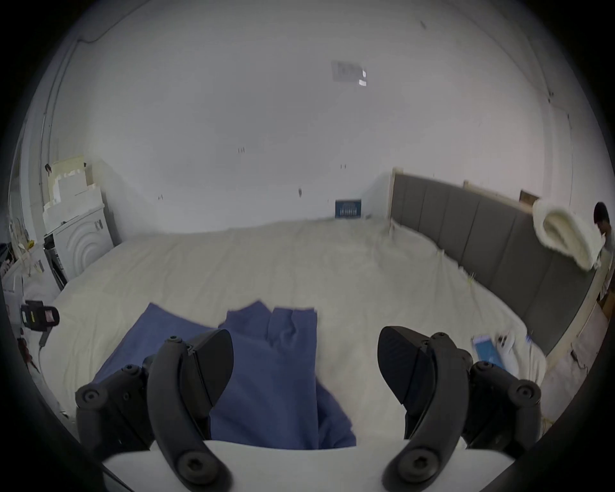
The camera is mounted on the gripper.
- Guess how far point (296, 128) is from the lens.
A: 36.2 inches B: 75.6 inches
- A
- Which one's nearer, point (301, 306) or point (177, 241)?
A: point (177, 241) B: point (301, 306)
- B
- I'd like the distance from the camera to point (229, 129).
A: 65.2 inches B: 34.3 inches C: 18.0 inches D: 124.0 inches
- B
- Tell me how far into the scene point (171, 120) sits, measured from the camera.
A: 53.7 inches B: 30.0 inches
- B
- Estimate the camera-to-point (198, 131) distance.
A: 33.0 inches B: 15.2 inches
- A
